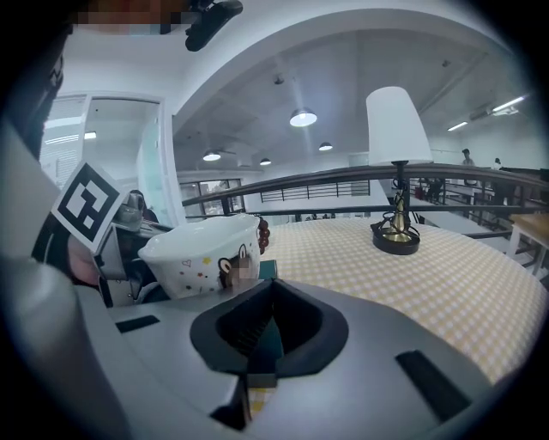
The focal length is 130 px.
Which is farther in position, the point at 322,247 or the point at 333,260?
the point at 322,247

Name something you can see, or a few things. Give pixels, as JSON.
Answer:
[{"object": "lamp", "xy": [397, 133]}, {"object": "cup", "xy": [202, 253]}]

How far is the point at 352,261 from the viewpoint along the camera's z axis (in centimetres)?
24.9

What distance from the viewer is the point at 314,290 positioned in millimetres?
85

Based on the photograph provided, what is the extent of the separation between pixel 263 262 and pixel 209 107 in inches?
145.53

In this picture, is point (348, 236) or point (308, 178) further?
point (308, 178)

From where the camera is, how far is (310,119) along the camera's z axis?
196.8 centimetres

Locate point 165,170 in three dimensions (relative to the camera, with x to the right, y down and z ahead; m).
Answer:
(-1.256, -0.532, 1.177)

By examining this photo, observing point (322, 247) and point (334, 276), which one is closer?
point (334, 276)

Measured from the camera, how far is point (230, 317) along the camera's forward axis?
0.209 ft

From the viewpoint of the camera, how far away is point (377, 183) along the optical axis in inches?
154.88

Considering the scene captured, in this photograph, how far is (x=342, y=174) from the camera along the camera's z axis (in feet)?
2.079

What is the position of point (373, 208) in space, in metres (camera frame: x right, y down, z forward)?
(0.556, -0.047, 0.624)

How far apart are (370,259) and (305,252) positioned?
0.155 m

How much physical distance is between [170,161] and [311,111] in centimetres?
229.7

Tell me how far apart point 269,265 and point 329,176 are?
649mm

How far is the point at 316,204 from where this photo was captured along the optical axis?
18.137 feet

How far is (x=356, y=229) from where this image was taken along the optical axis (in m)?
0.400
